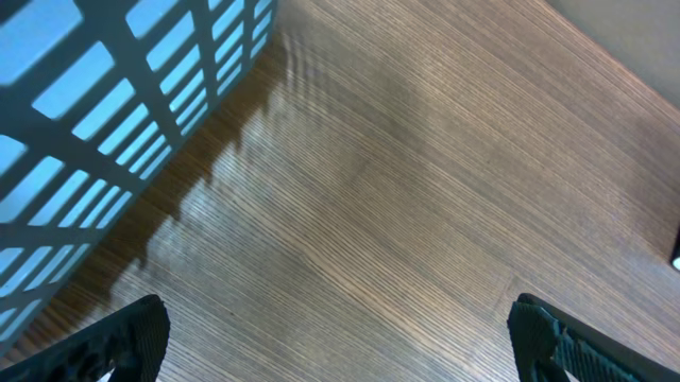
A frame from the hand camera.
Operator: Determine whether the spot at (33, 80) or the spot at (33, 289) is closer to the camera.
Robot: The spot at (33, 80).
Operator: Estimate the camera's range to the spot at (94, 169). Answer in m.
Robot: 0.147 m.
Operator: Work out how far the spot at (495, 305) is from the spot at (352, 58). Answer in m.
Robot: 0.252 m.
Operator: The spot at (558, 55) is how far from the spot at (214, 94), in m?
Robot: 0.355 m.
Operator: Tell me the distance from the camera to the spot at (495, 305). Answer in m.
Robot: 0.295 m.
Operator: Depth estimate for the spot at (352, 58), please. Answer in m.
Robot: 0.316 m.
Operator: Could you estimate how far the spot at (558, 55) is from the camera, in m?
Robot: 0.366 m.
